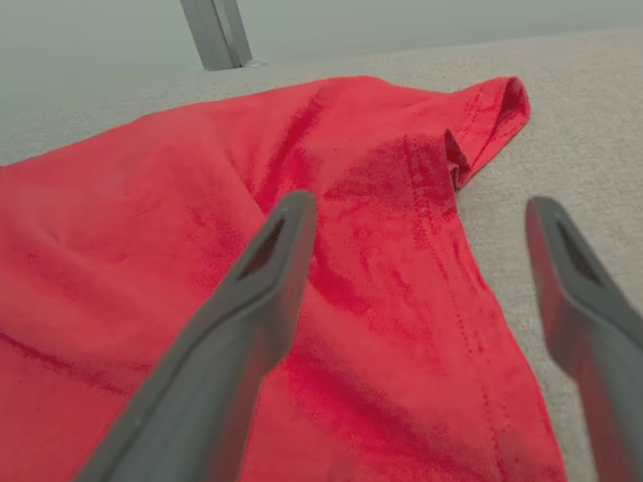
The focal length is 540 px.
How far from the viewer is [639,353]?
0.069 m

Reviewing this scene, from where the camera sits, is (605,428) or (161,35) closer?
(605,428)

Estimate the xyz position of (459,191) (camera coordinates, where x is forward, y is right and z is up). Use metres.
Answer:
(0.243, 0.063, 0.023)

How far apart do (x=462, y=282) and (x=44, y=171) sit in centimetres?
21.7

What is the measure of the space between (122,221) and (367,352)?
0.407ft

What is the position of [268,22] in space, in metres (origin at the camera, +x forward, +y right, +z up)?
(0.699, -0.069, 0.285)

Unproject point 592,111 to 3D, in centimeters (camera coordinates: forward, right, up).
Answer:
(27.6, 15.1, 7.2)

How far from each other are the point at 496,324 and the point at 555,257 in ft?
0.321

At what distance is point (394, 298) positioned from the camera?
19.4 centimetres

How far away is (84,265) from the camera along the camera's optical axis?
22.1cm

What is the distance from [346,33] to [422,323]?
0.592 m

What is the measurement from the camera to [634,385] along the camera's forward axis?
6.7cm

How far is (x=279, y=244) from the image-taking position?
9.4 centimetres

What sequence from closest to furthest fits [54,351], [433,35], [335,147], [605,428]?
[605,428], [54,351], [335,147], [433,35]

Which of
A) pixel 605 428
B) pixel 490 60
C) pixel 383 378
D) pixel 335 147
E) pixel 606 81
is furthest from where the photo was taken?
pixel 490 60

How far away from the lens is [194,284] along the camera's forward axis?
0.715ft

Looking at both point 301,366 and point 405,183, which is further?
point 405,183

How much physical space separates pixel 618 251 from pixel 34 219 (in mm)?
240

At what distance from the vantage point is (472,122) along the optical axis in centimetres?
26.7

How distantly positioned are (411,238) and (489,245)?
3.5cm

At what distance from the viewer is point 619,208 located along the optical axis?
217 mm

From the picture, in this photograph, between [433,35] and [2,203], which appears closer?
[2,203]

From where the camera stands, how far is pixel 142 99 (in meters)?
0.400
